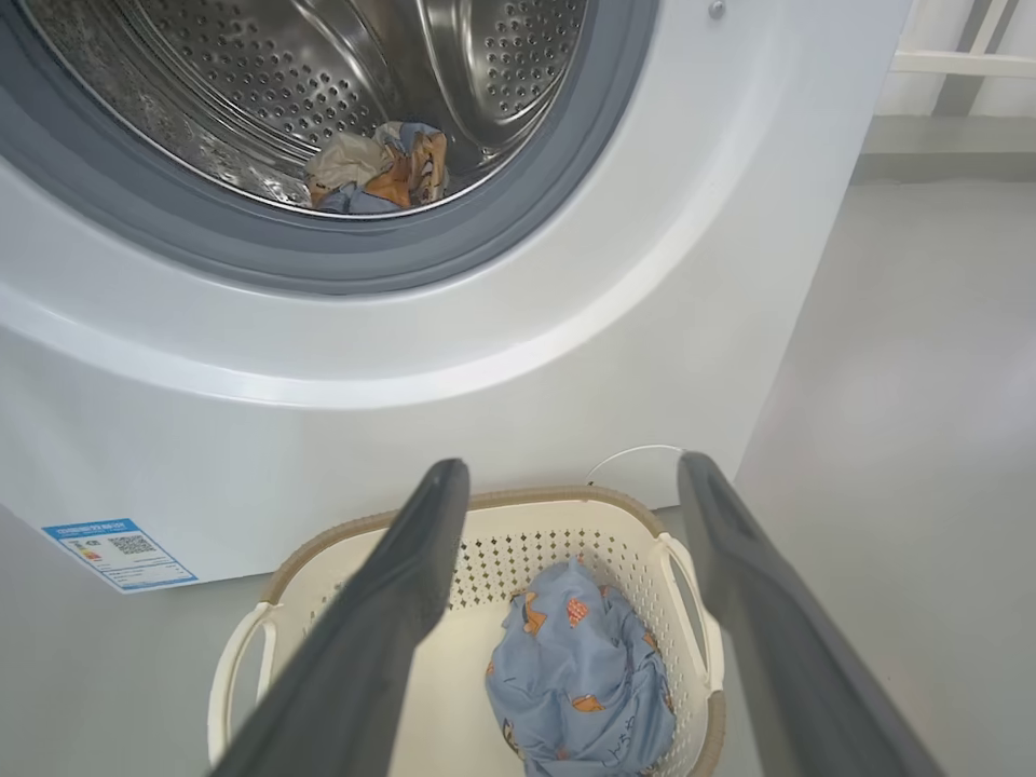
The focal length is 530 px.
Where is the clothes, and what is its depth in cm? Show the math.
Location: (576, 679)
Edges: (497, 720), (654, 641)
Size in pixels = √((654 - 497)² + (720 - 641)²) = 176 px
True size ≈ 12.9 cm
Distance = focal length · true size / size in pixels = 530 · 12.9 / 176 = 38.8 cm
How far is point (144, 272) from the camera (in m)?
0.272
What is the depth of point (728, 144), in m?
0.285
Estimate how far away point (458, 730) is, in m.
0.406
